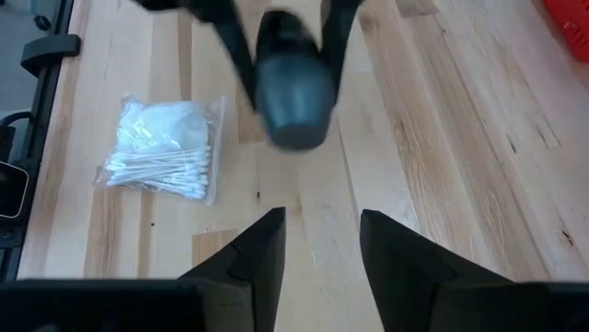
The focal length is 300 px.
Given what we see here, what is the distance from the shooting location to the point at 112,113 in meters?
0.287

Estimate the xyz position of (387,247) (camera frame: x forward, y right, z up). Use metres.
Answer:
(0.080, 0.025, -0.021)

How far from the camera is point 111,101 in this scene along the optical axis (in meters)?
0.293

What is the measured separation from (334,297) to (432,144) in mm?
148

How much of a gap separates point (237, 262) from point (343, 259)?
170 mm

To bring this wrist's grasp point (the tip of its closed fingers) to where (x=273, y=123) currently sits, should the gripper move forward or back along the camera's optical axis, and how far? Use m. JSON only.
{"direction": "forward", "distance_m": 0.044}

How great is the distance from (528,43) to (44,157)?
0.469 metres

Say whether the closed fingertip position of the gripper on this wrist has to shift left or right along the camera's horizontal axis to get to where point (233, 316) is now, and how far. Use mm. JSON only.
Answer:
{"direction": "left", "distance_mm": 20}

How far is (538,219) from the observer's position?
22.3 centimetres

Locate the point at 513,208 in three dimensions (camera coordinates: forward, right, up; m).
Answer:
(0.227, 0.167, -0.031)

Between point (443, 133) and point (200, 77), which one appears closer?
point (443, 133)

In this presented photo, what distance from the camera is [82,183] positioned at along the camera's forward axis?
0.261 metres

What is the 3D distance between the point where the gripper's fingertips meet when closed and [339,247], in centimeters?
12.5

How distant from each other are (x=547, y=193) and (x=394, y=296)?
0.229 m

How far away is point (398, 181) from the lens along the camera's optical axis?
24.2 cm

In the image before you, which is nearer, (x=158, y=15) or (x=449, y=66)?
(x=449, y=66)

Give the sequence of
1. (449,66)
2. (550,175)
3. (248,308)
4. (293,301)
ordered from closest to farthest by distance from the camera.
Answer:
(248,308)
(293,301)
(550,175)
(449,66)

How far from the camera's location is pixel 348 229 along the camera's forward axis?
0.230 metres

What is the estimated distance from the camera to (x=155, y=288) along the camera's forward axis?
0.115 ft

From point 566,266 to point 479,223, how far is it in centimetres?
6.1

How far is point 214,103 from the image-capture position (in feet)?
0.929

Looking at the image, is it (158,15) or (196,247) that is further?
(158,15)

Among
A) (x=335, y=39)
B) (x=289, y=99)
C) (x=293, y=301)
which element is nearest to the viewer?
(x=289, y=99)

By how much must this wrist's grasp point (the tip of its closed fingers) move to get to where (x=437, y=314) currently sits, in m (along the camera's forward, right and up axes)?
(-0.051, 0.018, -0.010)

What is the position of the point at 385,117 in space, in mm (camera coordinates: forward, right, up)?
(265, 80, 45)

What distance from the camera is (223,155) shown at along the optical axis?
0.858ft
